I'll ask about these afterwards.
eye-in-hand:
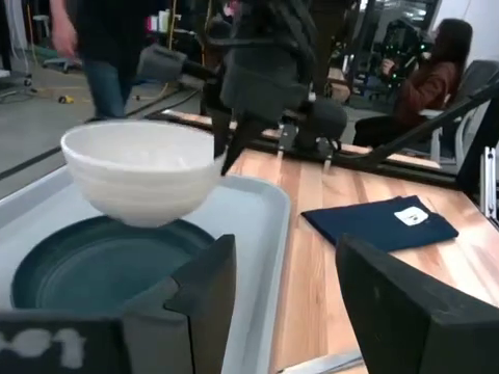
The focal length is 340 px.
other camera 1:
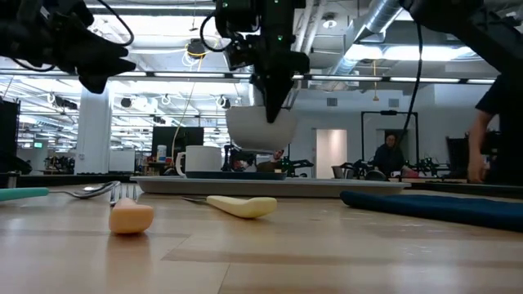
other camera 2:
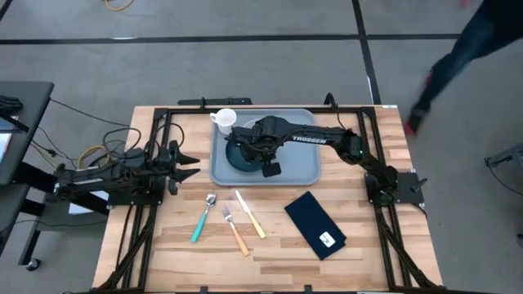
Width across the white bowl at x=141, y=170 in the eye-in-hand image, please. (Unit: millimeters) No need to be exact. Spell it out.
one hundred nineteen millimetres

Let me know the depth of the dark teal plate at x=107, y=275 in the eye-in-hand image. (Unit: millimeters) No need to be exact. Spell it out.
three hundred forty-five millimetres

